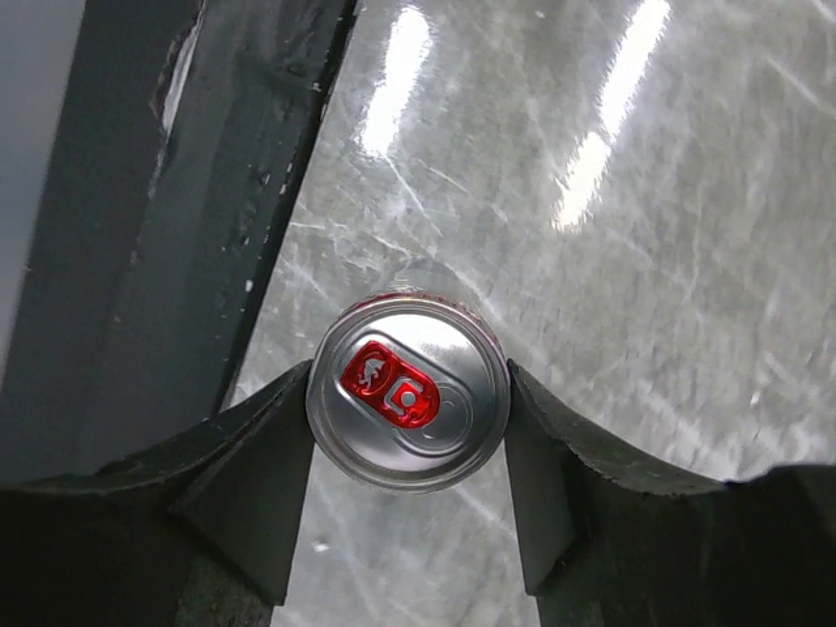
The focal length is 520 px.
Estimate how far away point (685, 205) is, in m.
0.25
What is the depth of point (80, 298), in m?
0.27
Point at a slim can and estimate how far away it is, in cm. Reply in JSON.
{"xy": [408, 404], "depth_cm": 12.8}
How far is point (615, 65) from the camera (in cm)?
24.0
